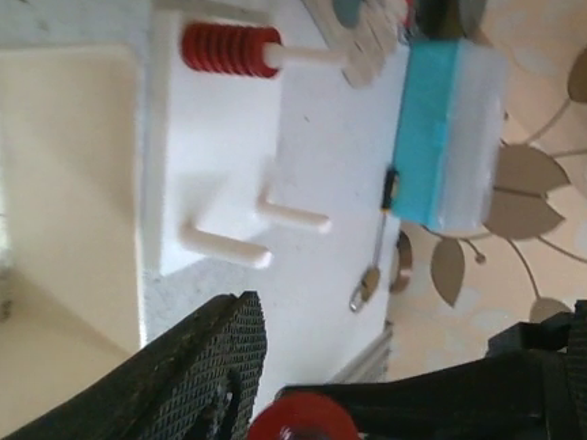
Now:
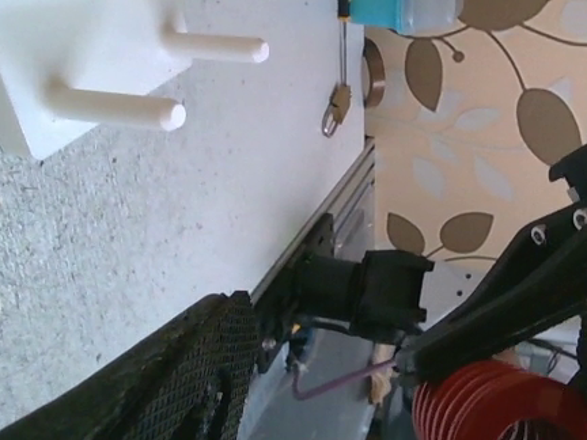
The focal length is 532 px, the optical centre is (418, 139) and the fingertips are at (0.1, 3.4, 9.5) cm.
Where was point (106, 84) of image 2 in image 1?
[216, 230]
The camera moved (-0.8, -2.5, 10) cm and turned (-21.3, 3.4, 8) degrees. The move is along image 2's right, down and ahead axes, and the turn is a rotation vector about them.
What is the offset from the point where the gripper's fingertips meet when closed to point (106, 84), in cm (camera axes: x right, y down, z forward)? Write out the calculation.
Same point in image 1: (216, 230)
Lens distortion: small
Without the rotation = (216, 230) rotated by (21.3, -3.4, -8) degrees = (181, 61)
Disparity in x = 181 − 106 = 75 px
Pixels from centre = 181 − 418 = -237 px
Depth = (focal length × move right − pixels from centre × move ahead) / disparity = (532 × (-0.8) − (-237) × 10) / 75 = (-425.6 − (-2370)) / 75 = 1944.4 / 75 = 25.9 cm
Right of the camera ≈ -15.4 cm
Down from the camera ≈ -2.7 cm
From the fingertips = (right, down, depth) − fingertips = (-15.4, -2.7, 25.9) − (0.1, 3.4, 9.5) = (-15.5, -6.1, 16.4) cm
Between the fingers? no
